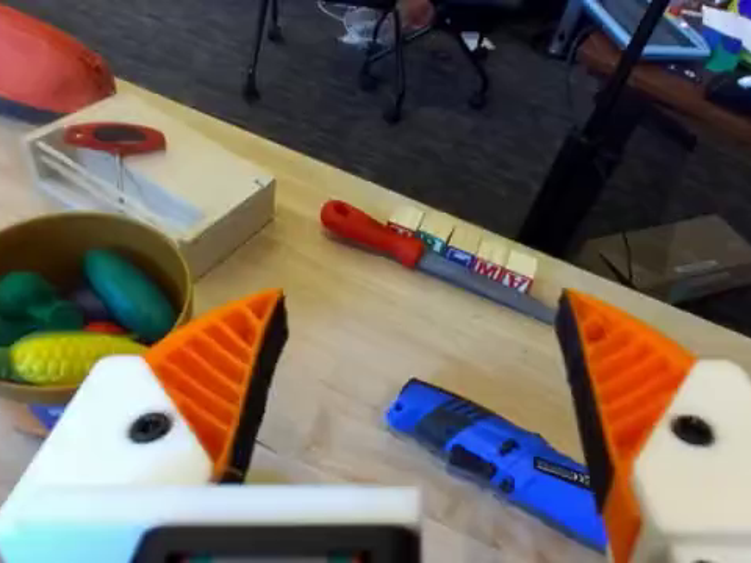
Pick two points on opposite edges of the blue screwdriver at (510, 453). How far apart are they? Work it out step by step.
Physical size: about 4.7 cm
Endpoints: (491, 488), (523, 431)
Size in the image = sqrt((523 - 491)^2 + (488 - 431)^2) = 65 px
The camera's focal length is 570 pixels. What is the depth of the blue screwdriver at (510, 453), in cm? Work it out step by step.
Distance = focal length * physical size / size in the image = 570 * 4.7 / 65 = 41.2 cm
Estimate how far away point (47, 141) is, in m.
0.50
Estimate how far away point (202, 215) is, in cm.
47.8
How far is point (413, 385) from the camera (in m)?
0.44
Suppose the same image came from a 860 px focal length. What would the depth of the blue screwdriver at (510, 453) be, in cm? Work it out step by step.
Distance = focal length * physical size / size in the image = 860 * 4.7 / 65 = 62.2 cm
